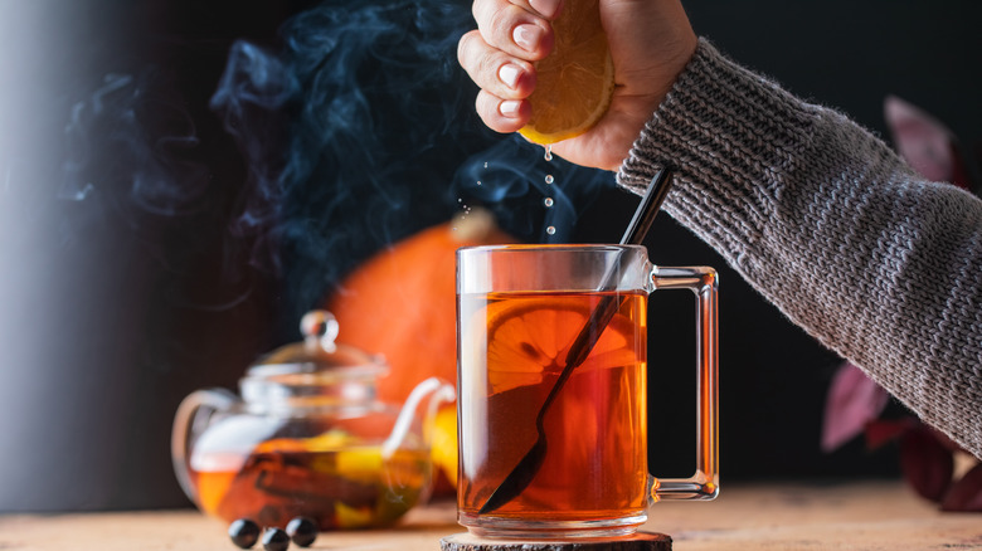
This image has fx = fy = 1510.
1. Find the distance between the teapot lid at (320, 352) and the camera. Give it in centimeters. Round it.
The teapot lid at (320, 352) sits about 87 centimeters away.
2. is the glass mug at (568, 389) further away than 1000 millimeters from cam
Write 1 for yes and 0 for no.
0
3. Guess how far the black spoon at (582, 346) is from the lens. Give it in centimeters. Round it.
I'd estimate 63 centimeters.
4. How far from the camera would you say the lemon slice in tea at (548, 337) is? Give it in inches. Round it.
About 25 inches.
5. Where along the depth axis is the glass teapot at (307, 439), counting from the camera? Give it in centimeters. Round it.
The depth is 82 centimeters.
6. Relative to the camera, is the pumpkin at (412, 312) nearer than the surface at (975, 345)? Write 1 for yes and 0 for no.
0
